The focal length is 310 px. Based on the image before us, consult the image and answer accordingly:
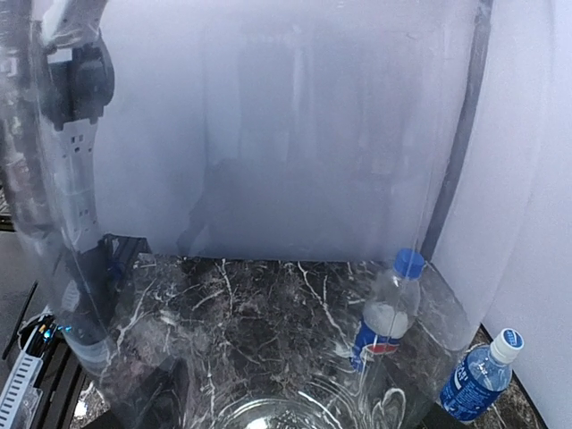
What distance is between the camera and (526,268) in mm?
435

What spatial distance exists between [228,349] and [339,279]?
0.284 meters

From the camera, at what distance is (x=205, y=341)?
442mm

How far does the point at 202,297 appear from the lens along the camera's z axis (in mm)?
530

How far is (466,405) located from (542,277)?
323mm

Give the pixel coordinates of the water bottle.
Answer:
(482, 375)

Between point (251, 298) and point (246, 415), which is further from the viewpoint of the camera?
point (251, 298)

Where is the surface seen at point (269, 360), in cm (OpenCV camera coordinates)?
(-1.2, 21.8, 42.5)

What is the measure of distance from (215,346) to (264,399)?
116mm

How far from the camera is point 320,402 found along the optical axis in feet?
1.202

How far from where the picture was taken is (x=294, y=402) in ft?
1.193

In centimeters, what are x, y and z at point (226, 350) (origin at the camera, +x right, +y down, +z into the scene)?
(-7.8, 20.7, 43.3)

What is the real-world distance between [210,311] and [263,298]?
102 mm

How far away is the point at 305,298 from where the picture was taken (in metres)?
0.558

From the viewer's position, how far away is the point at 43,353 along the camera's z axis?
34.5cm

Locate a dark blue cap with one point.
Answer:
[407,262]

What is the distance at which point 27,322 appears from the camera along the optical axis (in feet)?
1.260

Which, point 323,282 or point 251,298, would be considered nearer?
point 251,298

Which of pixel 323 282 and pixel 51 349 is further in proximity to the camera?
pixel 323 282
